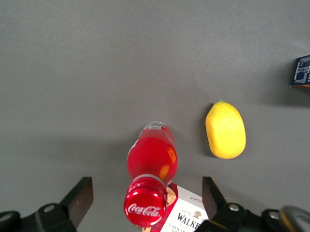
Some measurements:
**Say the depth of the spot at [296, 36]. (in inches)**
10.3 inches.

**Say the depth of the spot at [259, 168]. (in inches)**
11.5 inches.

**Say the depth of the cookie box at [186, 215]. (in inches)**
10.4 inches.

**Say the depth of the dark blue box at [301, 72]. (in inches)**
10.1 inches.

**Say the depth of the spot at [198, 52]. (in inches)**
10.7 inches.

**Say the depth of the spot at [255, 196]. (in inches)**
11.7 inches.

